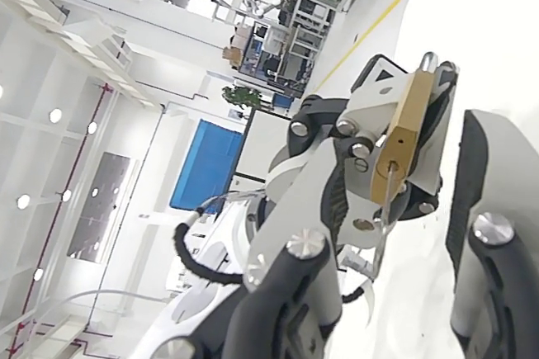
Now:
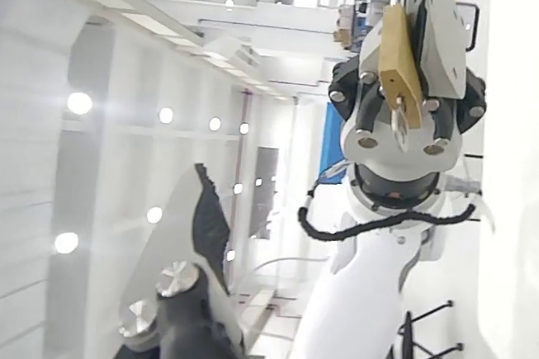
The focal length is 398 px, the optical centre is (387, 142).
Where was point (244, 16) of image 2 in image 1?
[125, 6]
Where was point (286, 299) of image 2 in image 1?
[99, 336]
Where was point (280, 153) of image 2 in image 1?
[130, 164]
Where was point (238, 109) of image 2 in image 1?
[89, 104]
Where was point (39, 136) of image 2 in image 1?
out of view
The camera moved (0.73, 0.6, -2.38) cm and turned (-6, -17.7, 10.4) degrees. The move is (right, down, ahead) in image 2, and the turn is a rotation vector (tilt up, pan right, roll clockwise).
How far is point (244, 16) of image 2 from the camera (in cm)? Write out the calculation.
Same point in image 1: (125, 6)
Lens distortion: too large to triangulate
Depth by eye: about 523.8 cm
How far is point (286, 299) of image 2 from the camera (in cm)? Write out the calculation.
Same point in image 1: (99, 336)
Lens distortion: too large to triangulate
Depth by eye: about 602.1 cm
